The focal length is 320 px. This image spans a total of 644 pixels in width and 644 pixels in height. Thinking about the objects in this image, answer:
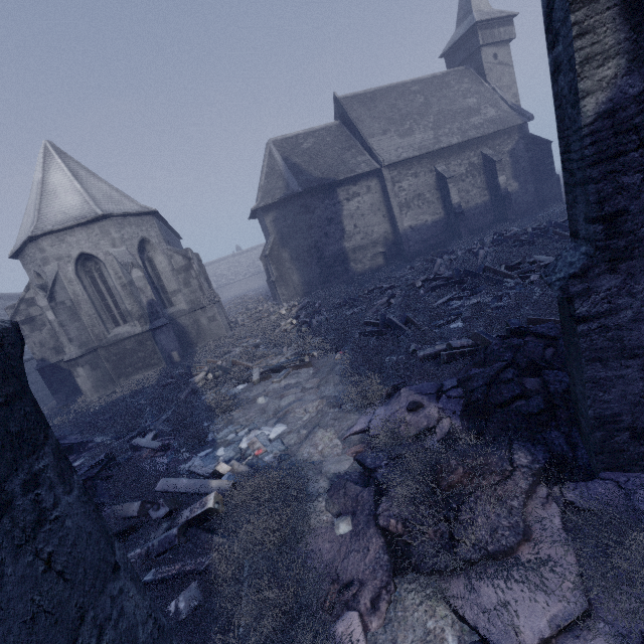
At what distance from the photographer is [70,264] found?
14008 millimetres

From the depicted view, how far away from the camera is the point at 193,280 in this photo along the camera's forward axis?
17.1m

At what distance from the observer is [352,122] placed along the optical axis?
77.1ft

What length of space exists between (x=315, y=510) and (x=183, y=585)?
5.03ft

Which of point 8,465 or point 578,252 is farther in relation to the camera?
point 578,252

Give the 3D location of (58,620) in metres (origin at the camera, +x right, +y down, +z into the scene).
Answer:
(-1.19, 1.35, 1.45)

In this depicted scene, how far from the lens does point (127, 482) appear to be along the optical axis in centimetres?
577

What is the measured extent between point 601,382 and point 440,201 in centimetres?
2424

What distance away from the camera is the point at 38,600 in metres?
1.41

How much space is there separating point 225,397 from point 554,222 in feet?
52.4

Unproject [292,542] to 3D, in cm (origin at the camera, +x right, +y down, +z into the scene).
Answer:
(-32, 236, 345)

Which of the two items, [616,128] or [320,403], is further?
[320,403]

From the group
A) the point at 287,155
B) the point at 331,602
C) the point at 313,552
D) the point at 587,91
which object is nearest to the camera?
the point at 587,91

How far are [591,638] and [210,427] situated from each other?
22.0 feet

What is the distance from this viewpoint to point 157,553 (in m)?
3.68

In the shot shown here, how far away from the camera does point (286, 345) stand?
11.9 m

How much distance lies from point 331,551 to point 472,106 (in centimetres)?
3168

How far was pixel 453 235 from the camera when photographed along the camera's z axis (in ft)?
79.9

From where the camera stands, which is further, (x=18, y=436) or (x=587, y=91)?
(x=587, y=91)

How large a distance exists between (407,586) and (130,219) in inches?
685

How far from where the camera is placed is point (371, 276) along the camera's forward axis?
73.4 feet

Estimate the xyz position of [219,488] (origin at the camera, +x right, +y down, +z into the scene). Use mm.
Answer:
(-1482, 2416, 4672)

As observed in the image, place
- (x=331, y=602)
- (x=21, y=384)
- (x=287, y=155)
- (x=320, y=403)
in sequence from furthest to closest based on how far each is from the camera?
(x=287, y=155), (x=320, y=403), (x=331, y=602), (x=21, y=384)
